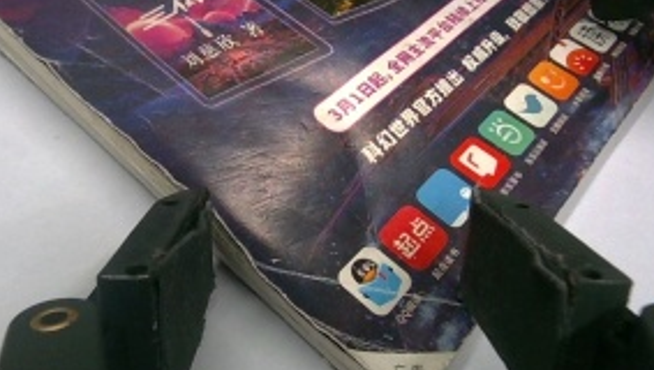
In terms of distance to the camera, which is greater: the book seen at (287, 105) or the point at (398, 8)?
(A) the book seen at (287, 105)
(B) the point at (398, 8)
B
